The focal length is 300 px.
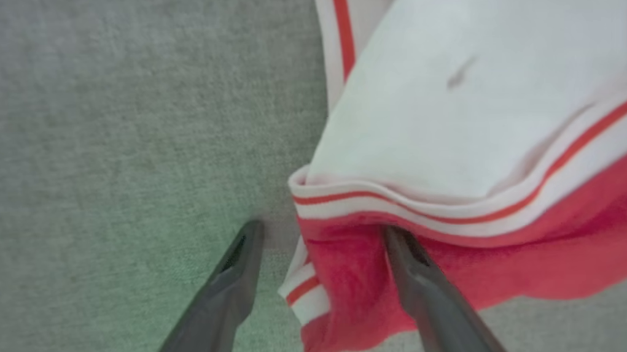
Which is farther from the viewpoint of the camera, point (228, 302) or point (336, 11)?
point (336, 11)

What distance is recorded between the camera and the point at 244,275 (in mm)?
82

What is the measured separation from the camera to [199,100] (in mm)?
104

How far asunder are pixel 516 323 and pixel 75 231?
173 mm

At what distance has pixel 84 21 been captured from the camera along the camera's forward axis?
0.340ft

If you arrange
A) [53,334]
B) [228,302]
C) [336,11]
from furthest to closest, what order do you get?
[53,334]
[336,11]
[228,302]

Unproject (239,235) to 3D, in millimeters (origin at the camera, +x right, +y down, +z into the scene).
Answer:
(-24, 19, 98)

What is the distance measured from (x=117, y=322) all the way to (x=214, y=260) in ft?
0.162

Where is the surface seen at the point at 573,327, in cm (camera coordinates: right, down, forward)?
(10.6, 6.2, 11.5)

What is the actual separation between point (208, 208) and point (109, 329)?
0.067m

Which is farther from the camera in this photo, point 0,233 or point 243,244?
point 0,233

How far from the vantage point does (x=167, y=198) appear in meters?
0.110

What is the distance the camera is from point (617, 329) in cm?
11.5

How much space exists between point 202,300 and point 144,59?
0.267ft

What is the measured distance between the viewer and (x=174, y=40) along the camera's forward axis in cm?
10.2

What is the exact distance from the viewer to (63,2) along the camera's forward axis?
0.103 m

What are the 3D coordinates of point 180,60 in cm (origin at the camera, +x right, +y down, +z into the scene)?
(-4.4, -3.9, 10.3)

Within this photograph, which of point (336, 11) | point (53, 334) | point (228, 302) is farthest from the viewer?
point (53, 334)

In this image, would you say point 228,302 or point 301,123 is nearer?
point 228,302

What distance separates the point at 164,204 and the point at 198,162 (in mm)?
20

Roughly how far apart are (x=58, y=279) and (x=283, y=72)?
0.118 metres

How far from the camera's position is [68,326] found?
12.2cm

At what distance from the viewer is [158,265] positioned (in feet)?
0.376
